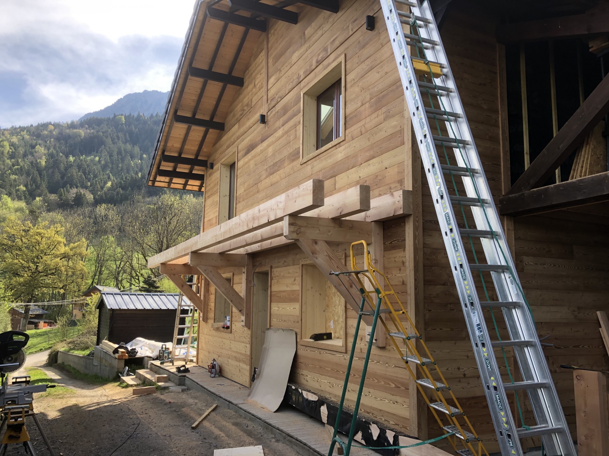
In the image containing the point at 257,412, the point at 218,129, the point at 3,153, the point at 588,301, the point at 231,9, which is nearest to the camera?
the point at 588,301

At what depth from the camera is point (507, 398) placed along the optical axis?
16.4ft

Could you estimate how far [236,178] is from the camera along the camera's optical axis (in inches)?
395

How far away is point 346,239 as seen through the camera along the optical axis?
5.14 meters

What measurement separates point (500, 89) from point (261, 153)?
4582 millimetres

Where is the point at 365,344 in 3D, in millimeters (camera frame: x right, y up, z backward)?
(722, -1367, -5453)

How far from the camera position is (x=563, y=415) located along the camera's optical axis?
2518 millimetres

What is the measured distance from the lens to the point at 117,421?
7531mm

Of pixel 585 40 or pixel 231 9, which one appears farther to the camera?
pixel 231 9

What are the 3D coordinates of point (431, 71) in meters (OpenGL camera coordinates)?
(1.04, 1.29, -3.80)

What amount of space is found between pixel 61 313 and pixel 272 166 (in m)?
35.4

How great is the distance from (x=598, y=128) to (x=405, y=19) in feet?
8.88

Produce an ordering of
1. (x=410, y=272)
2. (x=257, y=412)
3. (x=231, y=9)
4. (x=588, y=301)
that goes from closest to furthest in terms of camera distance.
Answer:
(x=410, y=272), (x=588, y=301), (x=257, y=412), (x=231, y=9)

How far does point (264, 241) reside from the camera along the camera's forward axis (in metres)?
7.66

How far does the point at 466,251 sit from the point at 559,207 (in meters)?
1.03

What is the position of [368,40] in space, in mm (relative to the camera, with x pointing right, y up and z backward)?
(806, 2387, -5879)

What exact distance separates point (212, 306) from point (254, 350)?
118 inches

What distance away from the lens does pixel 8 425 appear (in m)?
5.21

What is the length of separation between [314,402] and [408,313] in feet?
7.98

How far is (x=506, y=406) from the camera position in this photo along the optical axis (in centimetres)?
243

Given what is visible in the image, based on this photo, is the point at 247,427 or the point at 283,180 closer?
the point at 247,427

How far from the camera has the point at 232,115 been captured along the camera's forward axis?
35.0 ft

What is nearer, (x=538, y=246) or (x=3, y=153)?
(x=538, y=246)
